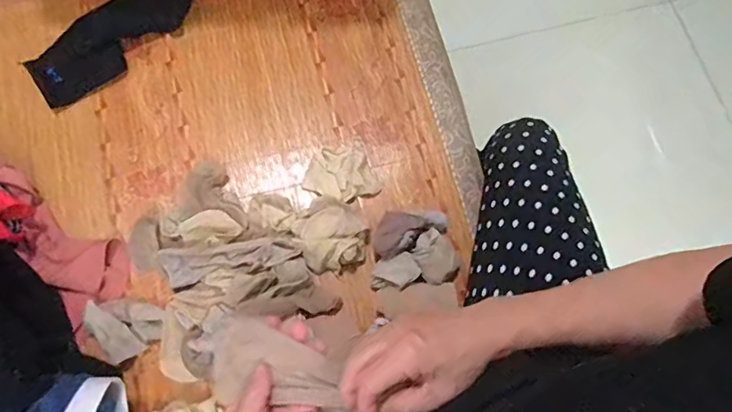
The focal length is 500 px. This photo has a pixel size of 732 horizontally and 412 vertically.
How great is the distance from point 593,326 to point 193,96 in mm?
547

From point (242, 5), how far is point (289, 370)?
0.51m

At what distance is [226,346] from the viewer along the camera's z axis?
46.7 centimetres

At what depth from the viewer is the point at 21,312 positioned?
1.670 feet

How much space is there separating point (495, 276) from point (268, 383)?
271 mm

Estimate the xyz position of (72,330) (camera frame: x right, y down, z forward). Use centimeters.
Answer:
(-33.6, 14.2, 57.0)

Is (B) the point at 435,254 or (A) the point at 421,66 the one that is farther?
(A) the point at 421,66

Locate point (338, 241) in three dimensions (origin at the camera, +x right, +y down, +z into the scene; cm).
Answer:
(-3.1, 4.1, 57.0)

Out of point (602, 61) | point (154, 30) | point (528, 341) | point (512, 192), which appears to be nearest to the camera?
point (528, 341)

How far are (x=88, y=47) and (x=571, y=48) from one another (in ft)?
3.46

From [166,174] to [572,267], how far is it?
1.628 ft

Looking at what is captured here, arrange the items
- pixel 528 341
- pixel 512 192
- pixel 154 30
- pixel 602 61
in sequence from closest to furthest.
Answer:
pixel 528 341
pixel 512 192
pixel 154 30
pixel 602 61

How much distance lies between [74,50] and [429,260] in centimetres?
53.6

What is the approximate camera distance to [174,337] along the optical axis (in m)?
0.57

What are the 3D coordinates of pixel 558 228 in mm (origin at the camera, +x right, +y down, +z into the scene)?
(215, 25, 555)

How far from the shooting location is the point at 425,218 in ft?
2.05

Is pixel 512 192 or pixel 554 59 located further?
pixel 554 59

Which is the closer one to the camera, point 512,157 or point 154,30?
point 512,157

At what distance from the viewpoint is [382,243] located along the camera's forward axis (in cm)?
57.7

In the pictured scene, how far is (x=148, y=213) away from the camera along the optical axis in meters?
0.62

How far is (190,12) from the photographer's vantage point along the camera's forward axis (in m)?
0.70

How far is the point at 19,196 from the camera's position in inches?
23.28

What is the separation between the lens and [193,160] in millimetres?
638
